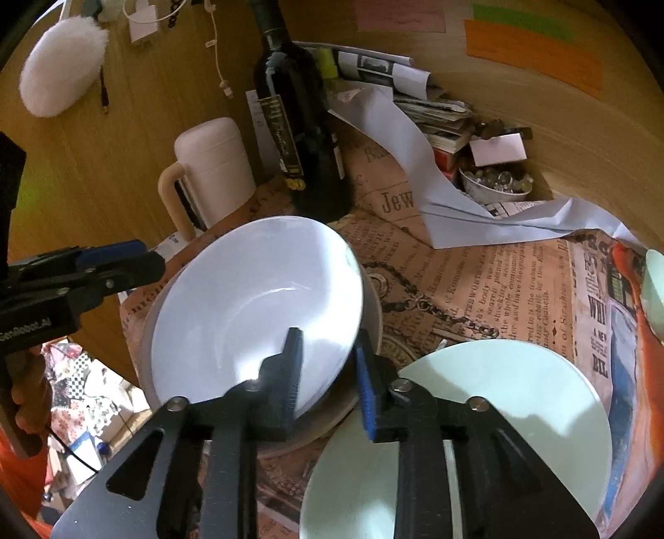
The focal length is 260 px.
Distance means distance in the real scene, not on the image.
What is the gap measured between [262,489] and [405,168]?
316 mm

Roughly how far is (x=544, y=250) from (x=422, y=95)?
0.222 m

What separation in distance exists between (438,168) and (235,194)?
24.6 cm

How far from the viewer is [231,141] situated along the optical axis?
9.64 inches

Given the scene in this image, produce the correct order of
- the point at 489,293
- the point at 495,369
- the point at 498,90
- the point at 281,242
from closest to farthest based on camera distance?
the point at 495,369
the point at 281,242
the point at 489,293
the point at 498,90

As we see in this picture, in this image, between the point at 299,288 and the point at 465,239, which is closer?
the point at 299,288

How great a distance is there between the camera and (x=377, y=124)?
0.248m

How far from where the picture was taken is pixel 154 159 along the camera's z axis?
244 mm

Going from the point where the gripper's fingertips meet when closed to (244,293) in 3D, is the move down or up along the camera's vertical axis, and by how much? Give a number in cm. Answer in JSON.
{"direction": "up", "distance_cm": 2.3}

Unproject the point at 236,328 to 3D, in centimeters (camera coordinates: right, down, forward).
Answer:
(-6.4, 3.9, 17.4)

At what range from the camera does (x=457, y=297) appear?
19.7 centimetres

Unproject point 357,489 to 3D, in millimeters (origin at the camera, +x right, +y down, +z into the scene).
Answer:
(17, 112, 97)

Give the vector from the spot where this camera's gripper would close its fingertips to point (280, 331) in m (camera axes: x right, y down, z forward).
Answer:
(-0.030, 0.000, 0.033)

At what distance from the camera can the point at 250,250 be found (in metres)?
0.177

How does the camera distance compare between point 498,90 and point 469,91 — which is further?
point 469,91

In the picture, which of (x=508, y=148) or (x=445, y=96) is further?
(x=445, y=96)

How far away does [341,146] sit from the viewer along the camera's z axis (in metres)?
0.275

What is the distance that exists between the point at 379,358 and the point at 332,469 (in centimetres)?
6.5

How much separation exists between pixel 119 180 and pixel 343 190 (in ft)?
0.925

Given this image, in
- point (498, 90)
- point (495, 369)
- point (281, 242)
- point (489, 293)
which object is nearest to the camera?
point (495, 369)

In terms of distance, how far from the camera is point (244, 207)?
0.973 ft

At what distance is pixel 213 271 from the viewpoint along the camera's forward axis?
0.177 m

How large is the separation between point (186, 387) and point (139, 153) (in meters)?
0.275

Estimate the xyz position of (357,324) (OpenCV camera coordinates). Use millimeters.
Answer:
(13, 21, 105)

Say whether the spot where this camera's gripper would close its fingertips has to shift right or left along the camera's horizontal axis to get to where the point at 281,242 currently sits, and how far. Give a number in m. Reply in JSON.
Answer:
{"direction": "left", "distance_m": 0.031}

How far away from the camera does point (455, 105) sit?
21.5 cm

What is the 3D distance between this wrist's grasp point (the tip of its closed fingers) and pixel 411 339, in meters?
0.079
